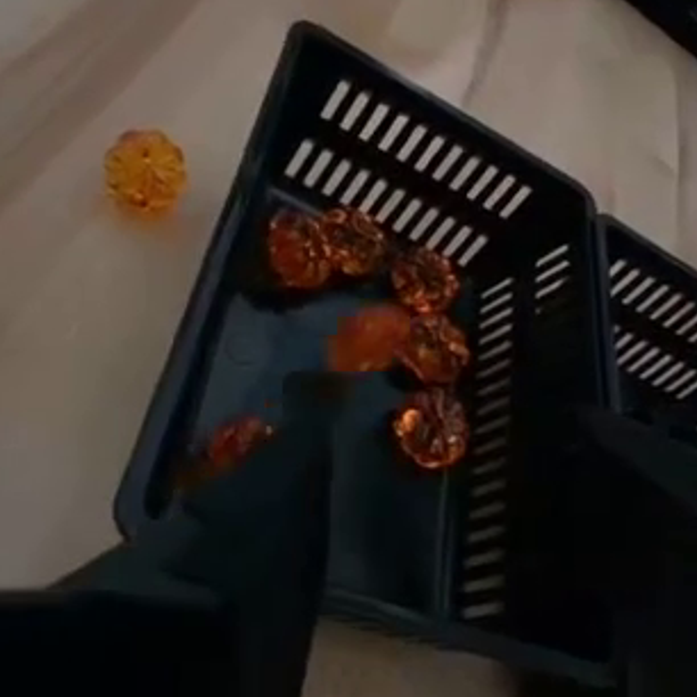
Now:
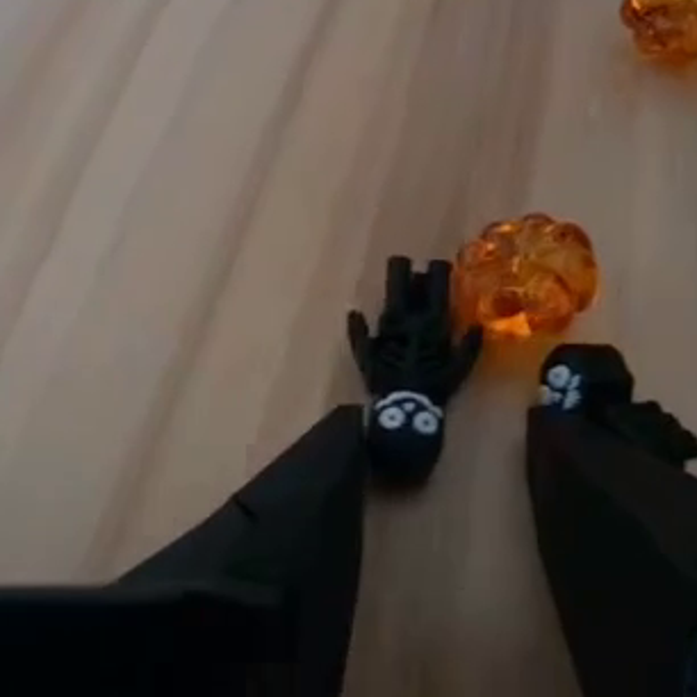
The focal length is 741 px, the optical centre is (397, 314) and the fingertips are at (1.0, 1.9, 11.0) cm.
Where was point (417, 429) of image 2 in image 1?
out of view
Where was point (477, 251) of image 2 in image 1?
out of view
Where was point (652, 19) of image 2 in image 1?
[116, 173]
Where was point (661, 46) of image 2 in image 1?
[119, 192]
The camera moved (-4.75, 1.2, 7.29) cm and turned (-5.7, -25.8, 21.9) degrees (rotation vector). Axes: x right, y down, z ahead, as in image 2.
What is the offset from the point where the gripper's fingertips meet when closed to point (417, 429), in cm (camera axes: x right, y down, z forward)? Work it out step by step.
Same point in image 1: out of view, so can't triangulate
Depth by eye ≈ 10.5 cm
Right of the camera = (x - centre x) · depth / focal length = (417 - 397) · 10.5 / 741 = 0.3 cm
Down from the camera = (y - centre y) · depth / focal length = (429 - 314) · 10.5 / 741 = 1.6 cm
Offset = (right, down, depth) - fingertips = (0.3, 1.6, 10.5) - (1.0, 1.9, 11.0) = (-0.7, -0.3, -0.5) cm
Is that point where the fingertips would close? yes
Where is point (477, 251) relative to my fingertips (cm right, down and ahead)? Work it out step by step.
Same point in image 1: out of view, so can't triangulate
Depth by eye ≈ 12.2 cm
Right of the camera = (x - centre x) · depth / focal length = (477 - 397) · 12.2 / 741 = 1.3 cm
Down from the camera = (y - centre y) · depth / focal length = (251 - 314) · 12.2 / 741 = -1.0 cm
Offset = (right, down, depth) - fingertips = (1.3, -1.0, 12.2) - (1.0, 1.9, 11.0) = (0.3, -2.9, 1.2) cm
Is that point where the fingertips would close? no
